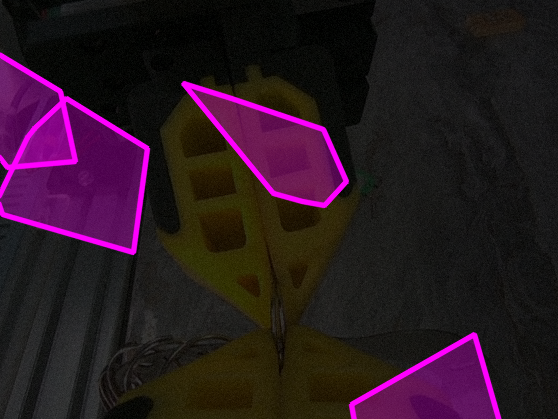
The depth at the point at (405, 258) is 31.1 cm.
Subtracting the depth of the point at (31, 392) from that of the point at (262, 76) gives -15.8 cm.
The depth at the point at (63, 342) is 28.0 cm.
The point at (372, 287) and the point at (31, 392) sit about 23.2 cm from each other.
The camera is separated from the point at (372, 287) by 29.7 cm.
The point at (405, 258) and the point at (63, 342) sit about 24.7 cm from each other.
